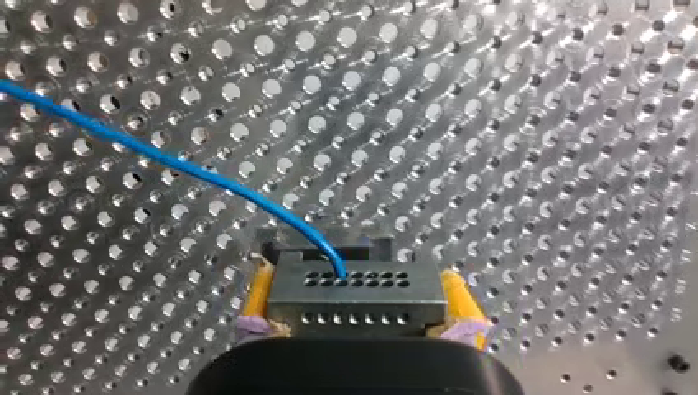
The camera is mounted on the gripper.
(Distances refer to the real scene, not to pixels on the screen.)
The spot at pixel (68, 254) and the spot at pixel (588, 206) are 291 mm apart.
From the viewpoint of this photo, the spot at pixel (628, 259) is 290 mm away.
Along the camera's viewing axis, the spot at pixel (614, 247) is 287 mm out.
